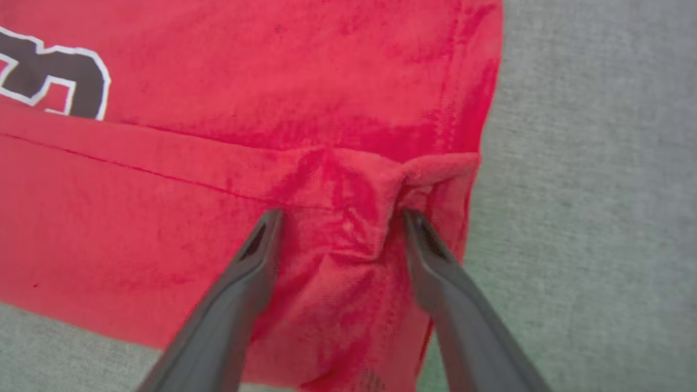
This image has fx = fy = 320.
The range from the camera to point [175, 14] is 12.4 cm.
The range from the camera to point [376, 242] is 9.8 cm.
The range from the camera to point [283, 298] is 10.0 cm.
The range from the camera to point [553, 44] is 11.8 cm.
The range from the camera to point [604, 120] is 11.1 cm.
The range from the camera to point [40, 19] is 13.2 cm.
